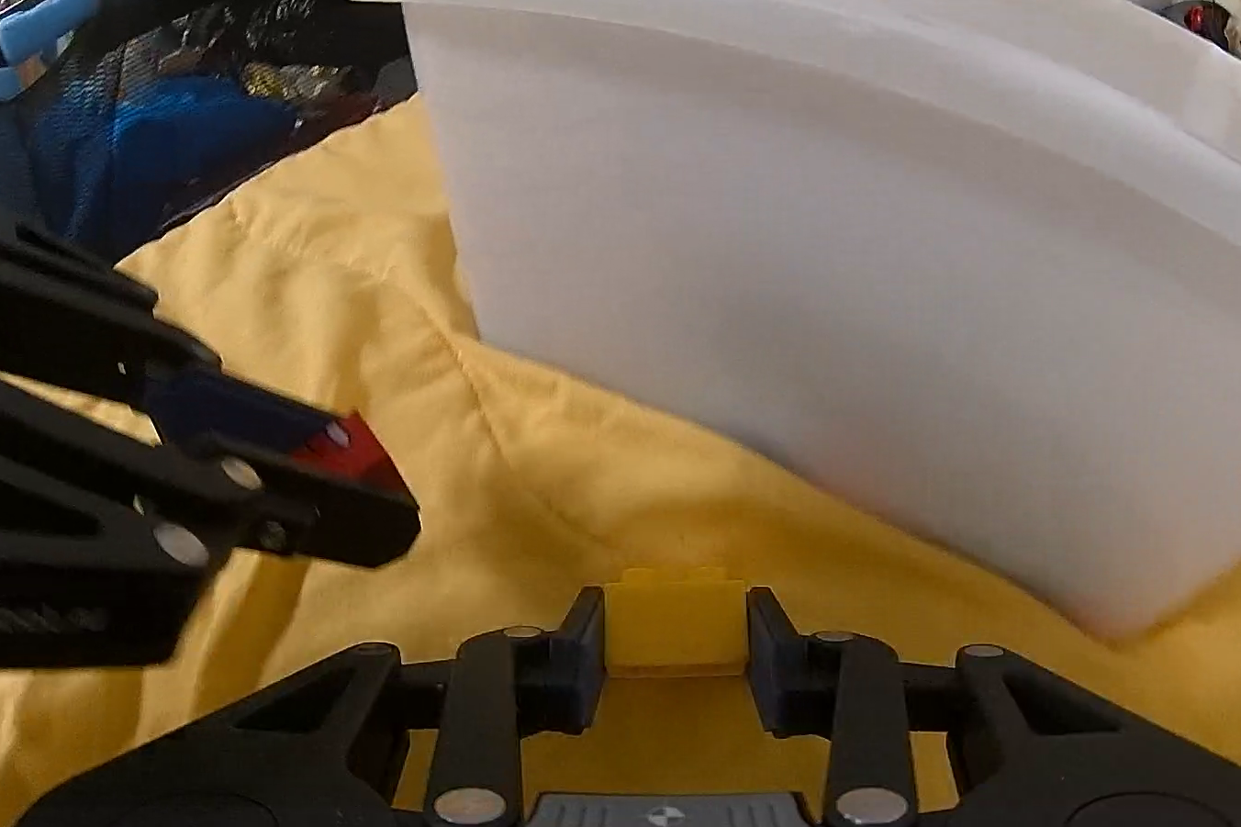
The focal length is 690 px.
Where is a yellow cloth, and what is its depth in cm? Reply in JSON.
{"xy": [318, 278], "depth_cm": 23.0}
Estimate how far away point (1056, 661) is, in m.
0.152
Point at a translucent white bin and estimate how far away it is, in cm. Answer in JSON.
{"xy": [900, 208], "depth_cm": 10.8}
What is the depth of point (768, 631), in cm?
10.5
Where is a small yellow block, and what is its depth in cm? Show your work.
Pixel: (671, 626)
Edges: (674, 573), (676, 677)
Apparent size = sqrt((676 - 674)**2 + (677 - 573)**2) = 104 px
Real size ~ 1.9 cm
Distance from the camera = focal length * real size / apparent size = 690 * 1.9 / 104 = 12.6 cm
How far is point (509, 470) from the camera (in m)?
0.185
